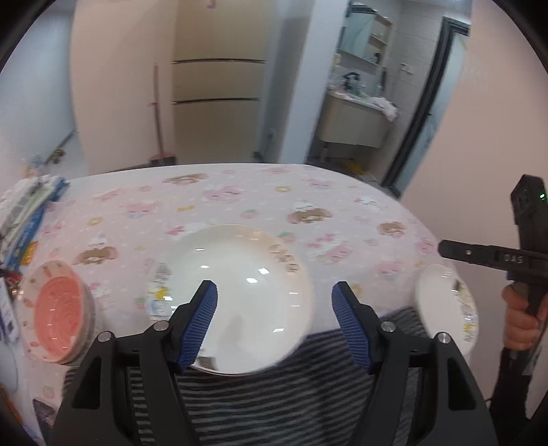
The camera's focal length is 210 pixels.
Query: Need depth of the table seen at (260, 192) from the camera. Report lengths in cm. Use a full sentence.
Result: The distance from the camera to the table seen at (260, 192) is 44.1 cm.
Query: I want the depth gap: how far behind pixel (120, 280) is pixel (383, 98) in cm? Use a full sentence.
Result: The front-to-back separation from pixel (120, 280) back to pixel (383, 98) is 125.2 cm.
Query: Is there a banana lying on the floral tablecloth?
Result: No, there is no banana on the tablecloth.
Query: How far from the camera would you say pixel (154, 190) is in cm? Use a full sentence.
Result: Along the camera's viewing axis, pixel (154, 190) is 39.4 cm out.
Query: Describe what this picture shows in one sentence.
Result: Black gripper fingers reach over a table with a floral cloth, which holds a large white dish, a pinkish-red cup, a smaller white dish and a dark striped cloth, with another black tool at the right edge.
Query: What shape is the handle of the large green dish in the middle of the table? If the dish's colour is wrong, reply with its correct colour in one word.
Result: White
